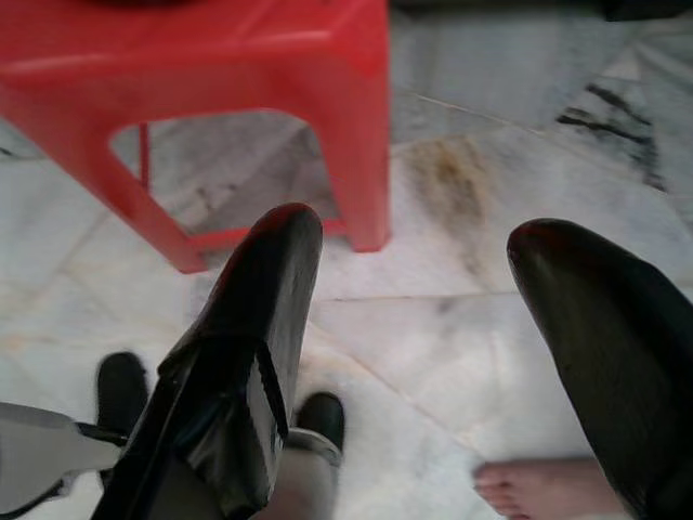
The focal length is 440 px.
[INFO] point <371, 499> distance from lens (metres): 0.605
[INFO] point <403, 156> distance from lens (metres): 0.696
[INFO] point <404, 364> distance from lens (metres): 0.638
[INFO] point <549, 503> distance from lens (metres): 0.590
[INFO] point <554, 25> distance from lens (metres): 0.780
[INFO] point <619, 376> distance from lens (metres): 0.066
